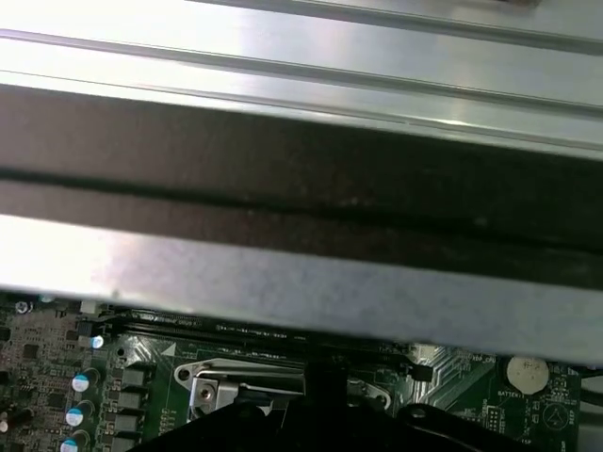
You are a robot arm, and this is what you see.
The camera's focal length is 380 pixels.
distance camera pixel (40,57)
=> Roughly 20.9 centimeters.
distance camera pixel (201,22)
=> Roughly 21.2 centimeters.
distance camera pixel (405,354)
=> Roughly 17.1 centimeters.
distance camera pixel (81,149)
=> Roughly 3.3 centimeters.
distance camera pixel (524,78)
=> Roughly 21.2 centimeters.
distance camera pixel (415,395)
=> Roughly 17.8 centimeters.
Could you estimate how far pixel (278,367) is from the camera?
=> Somewhere near 17.7 centimeters.
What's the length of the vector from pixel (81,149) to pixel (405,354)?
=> The distance is about 16.7 centimeters.
